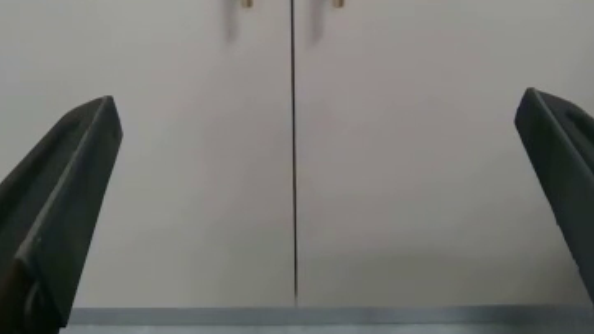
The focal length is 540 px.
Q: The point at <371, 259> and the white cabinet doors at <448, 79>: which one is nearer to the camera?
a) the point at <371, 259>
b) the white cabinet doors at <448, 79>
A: b) the white cabinet doors at <448, 79>
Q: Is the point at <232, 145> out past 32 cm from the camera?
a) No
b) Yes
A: b) Yes
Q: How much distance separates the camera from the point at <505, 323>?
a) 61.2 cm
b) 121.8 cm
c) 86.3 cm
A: c) 86.3 cm
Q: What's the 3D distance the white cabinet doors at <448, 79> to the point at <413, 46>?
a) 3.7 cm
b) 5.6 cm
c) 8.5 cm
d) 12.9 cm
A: b) 5.6 cm
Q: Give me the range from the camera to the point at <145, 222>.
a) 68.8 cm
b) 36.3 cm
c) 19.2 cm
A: a) 68.8 cm
